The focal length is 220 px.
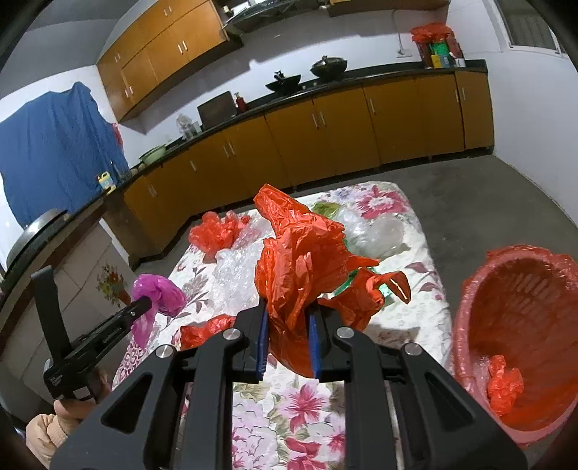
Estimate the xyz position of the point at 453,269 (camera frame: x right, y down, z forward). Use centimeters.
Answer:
(70.7, 14.5, 75.3)

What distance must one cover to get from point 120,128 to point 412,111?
115.37 inches

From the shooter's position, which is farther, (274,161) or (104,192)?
(274,161)

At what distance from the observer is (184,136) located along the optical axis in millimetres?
2039

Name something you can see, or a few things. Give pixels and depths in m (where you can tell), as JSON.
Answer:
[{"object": "orange plastic bag", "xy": [299, 268], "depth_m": 0.095}, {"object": "red basket", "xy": [520, 325]}]

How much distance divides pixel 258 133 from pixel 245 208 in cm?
66.4

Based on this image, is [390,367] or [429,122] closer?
[390,367]

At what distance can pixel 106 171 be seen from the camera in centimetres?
160.2

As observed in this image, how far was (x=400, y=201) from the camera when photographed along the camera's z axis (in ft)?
1.39

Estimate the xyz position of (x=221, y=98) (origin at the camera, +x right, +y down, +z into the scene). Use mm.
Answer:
(-663, -1371, 1856)

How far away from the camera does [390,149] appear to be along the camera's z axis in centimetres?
148.1

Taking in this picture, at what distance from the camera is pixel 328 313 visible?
92 millimetres

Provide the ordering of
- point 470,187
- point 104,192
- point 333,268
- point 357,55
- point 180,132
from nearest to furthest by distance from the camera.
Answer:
point 333,268
point 104,192
point 470,187
point 357,55
point 180,132

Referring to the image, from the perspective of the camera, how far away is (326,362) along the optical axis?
0.07 m

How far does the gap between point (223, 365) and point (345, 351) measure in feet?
0.14

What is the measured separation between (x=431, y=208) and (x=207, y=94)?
224.8 cm

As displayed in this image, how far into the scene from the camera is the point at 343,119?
4.634ft

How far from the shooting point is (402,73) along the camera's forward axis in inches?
43.44
